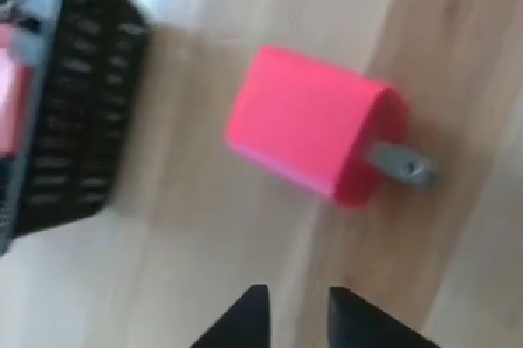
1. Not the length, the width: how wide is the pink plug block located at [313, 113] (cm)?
approx. 4.0 centimeters
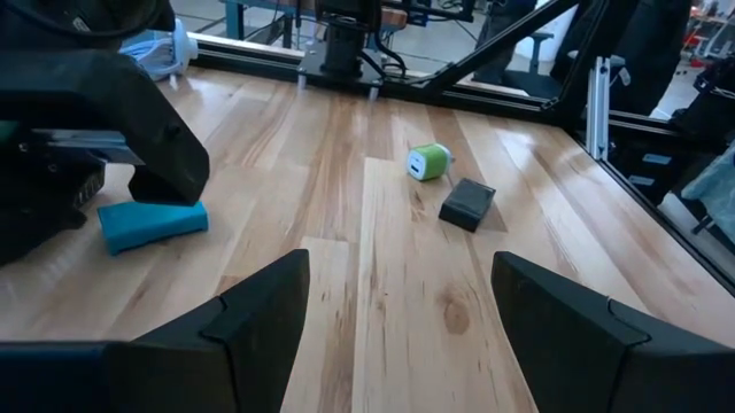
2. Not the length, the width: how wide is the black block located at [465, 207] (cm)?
approx. 3.5 centimeters
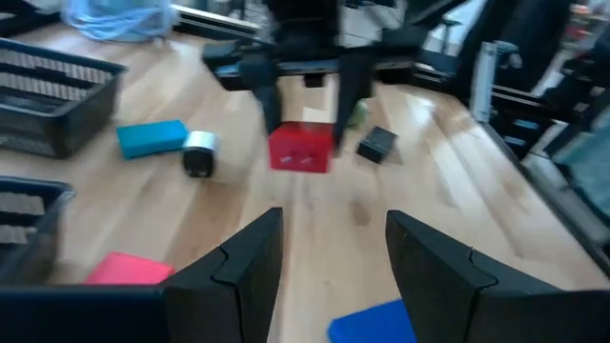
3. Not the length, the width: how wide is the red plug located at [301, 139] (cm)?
approx. 4.4 centimeters
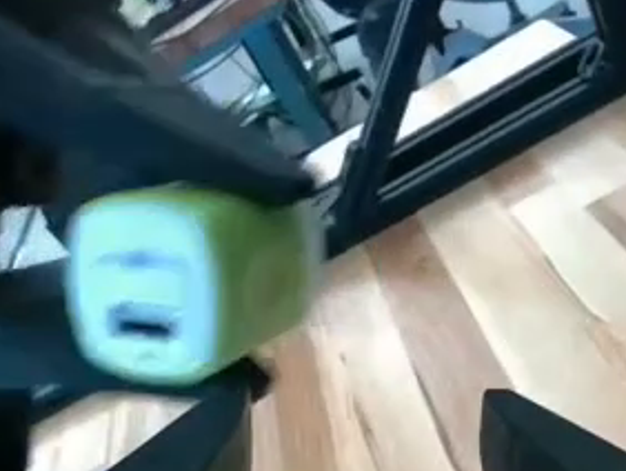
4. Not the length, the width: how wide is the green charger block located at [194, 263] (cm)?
approx. 4.3 centimeters
